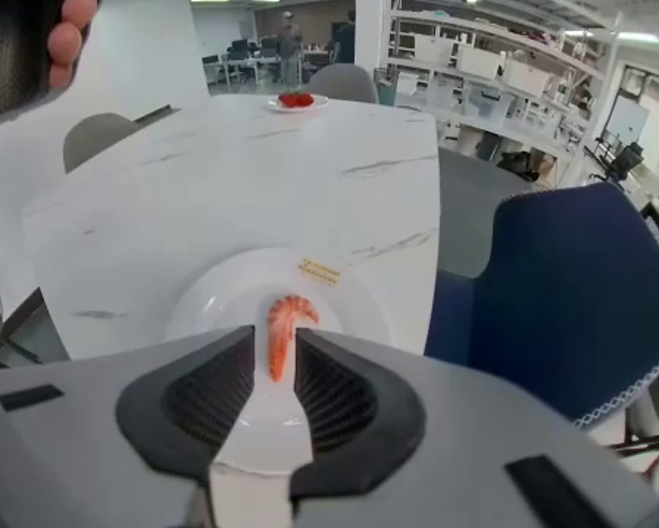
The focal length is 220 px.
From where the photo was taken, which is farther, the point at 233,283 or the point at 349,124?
the point at 349,124

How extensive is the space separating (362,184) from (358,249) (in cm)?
10.5

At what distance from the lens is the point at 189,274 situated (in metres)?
0.179

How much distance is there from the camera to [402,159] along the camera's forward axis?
0.316 metres

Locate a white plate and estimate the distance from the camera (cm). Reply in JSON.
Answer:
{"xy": [230, 294], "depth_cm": 17.3}

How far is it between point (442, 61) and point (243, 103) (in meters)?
1.940

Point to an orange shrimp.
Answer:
(281, 333)

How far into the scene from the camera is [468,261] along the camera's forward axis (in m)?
1.241

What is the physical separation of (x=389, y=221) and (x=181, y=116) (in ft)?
2.021

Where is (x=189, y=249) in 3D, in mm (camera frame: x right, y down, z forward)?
(-140, -11, 194)

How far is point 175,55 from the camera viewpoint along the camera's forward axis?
2302 mm

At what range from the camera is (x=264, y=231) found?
0.708 feet

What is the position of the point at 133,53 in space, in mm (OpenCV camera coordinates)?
(-3056, -3382, 1673)

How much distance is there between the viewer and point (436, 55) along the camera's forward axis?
1337 mm

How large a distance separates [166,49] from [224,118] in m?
4.562

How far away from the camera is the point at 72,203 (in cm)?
21.4

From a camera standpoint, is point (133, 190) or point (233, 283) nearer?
point (233, 283)

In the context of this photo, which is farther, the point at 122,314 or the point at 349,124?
the point at 349,124

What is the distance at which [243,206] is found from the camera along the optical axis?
0.235m
